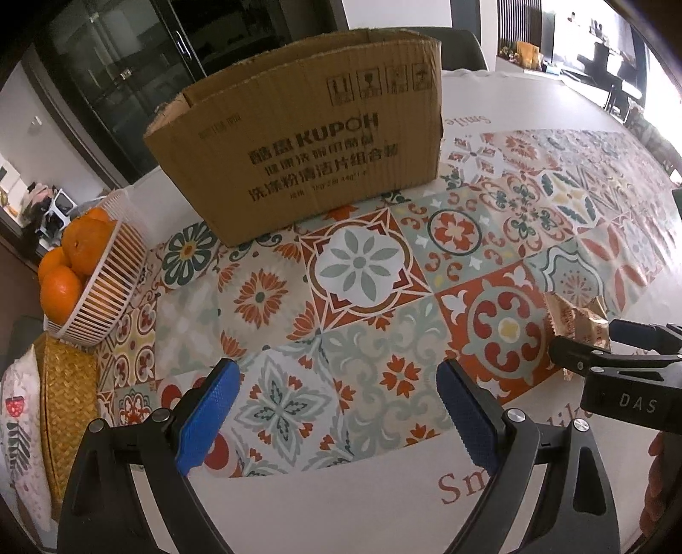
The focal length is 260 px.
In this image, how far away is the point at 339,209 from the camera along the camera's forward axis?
254 mm

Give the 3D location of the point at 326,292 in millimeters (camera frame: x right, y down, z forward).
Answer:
(-10, 2, 217)

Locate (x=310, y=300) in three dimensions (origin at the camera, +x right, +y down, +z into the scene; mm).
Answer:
(-22, 9, 216)

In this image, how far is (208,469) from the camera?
0.17 m

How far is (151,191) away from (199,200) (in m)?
0.35

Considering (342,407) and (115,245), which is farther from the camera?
(115,245)

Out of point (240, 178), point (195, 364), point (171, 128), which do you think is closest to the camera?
point (171, 128)

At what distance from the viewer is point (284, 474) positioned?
0.515 feet

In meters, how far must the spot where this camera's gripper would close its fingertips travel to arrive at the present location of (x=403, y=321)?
0.08

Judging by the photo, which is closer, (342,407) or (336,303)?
(342,407)

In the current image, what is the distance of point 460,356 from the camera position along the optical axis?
0.563 ft

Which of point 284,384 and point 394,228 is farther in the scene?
point 394,228

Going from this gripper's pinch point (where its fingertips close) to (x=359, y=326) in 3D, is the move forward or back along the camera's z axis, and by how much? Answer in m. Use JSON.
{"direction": "forward", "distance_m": 0.067}

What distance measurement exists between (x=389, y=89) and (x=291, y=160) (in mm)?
96

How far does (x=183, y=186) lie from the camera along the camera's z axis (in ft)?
0.57

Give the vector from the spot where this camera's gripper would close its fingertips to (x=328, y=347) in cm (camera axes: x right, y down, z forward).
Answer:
(-0.7, 0.9, 6.5)

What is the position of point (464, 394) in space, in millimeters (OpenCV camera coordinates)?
(48, 40, 86)

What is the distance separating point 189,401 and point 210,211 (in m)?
0.18

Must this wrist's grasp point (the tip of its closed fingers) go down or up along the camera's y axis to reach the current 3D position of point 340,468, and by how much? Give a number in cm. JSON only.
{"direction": "down", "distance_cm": 9.1}

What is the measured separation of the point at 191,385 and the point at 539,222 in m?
0.38

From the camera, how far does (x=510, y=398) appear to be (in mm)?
148

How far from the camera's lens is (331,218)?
0.25m

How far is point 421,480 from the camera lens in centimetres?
13.8

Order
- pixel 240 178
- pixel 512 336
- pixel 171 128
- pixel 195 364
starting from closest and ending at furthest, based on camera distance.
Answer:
pixel 171 128, pixel 512 336, pixel 240 178, pixel 195 364

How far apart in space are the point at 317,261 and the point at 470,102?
1.330ft

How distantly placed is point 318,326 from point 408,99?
7.65 inches

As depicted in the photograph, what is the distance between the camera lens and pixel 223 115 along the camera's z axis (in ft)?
0.45
